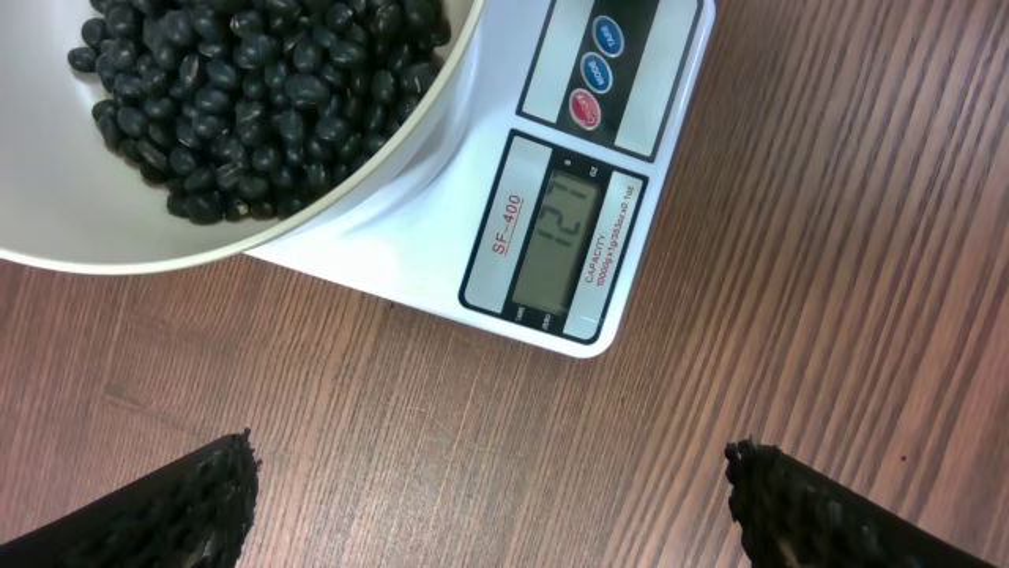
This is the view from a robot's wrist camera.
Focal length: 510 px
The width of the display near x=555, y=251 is 0.8 in.
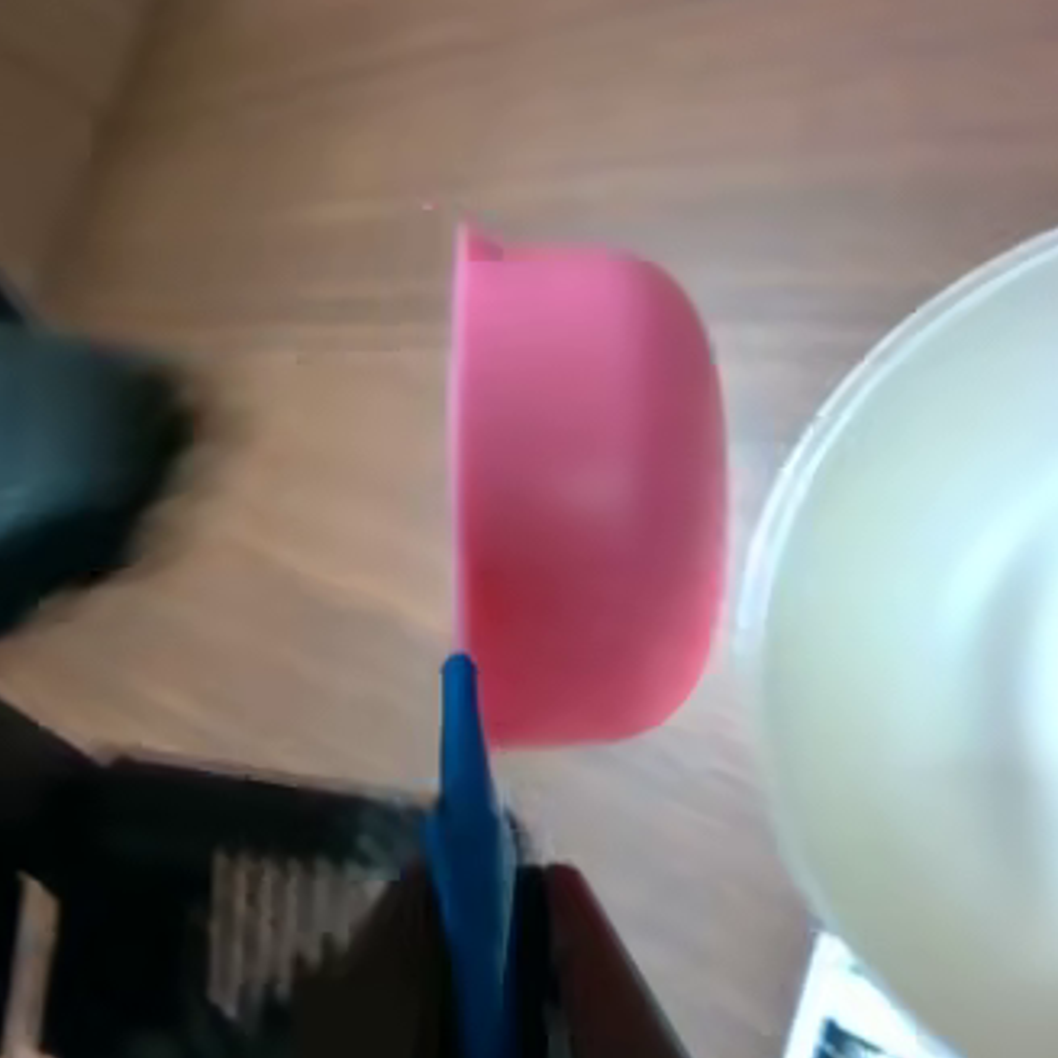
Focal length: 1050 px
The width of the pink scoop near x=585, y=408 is 1.2 in.
